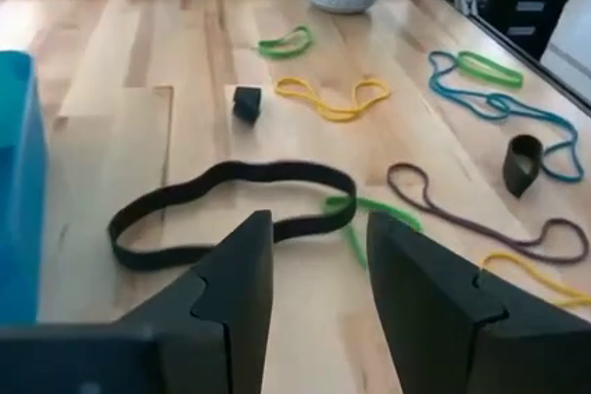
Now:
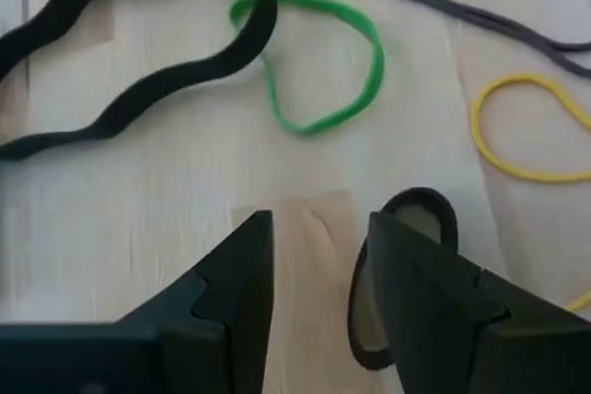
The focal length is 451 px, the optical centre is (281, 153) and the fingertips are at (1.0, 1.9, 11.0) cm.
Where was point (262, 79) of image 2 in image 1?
[347, 241]
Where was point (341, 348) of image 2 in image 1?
out of view
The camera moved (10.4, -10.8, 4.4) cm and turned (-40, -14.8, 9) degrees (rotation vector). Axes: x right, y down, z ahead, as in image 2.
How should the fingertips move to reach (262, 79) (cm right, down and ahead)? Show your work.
In image 1: (347, 241)
Lens distortion: small
Without the rotation = (347, 241) rotated by (40, 14.8, -9) degrees = (484, -131)
Disparity in x = 484 - 262 = 222 px
Pixels from centre = 484 - 281 = 203 px
Depth = (focal length × move right - pixels from centre × move ahead) / disparity = (451 × 10.4 - 203 × 4.4) / 222 = (4690.4 - 893.2) / 222 = 3797.2 / 222 = 17.1 cm
Right of the camera = (x - centre x) × depth / focal length = (262 - 281) × 17.1 / 451 = -0.7 cm
Down from the camera = (y - centre y) × depth / focal length = (79 - 153) × 17.1 / 451 = -2.8 cm
Offset = (right, down, depth) - fingertips = (-0.7, -2.8, 17.1) - (1.0, 1.9, 11.0) = (-1.7, -4.7, 6.1) cm
If I closed now, would that point be between the fingertips? no
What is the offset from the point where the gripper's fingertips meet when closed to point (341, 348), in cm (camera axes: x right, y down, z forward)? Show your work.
In image 1: out of view, so can't triangulate
Depth by eye ≈ 14.5 cm
Right of the camera = (x - centre x) × depth / focal length = (341 - 281) × 14.5 / 451 = 1.9 cm
Down from the camera = (y - centre y) × depth / focal length = (348 - 153) × 14.5 / 451 = 6.3 cm
Offset = (right, down, depth) - fingertips = (1.9, 6.3, 14.5) - (1.0, 1.9, 11.0) = (0.9, 4.4, 3.5) cm
If I closed now, would that point be between the fingertips? no
